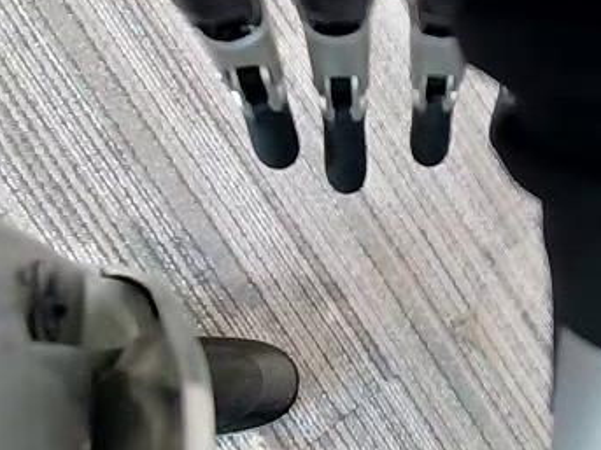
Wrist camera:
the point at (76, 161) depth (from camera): 406 millimeters
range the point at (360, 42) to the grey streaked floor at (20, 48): 355 millimeters
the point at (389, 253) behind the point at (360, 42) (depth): 298 millimeters
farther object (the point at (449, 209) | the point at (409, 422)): The point at (449, 209)
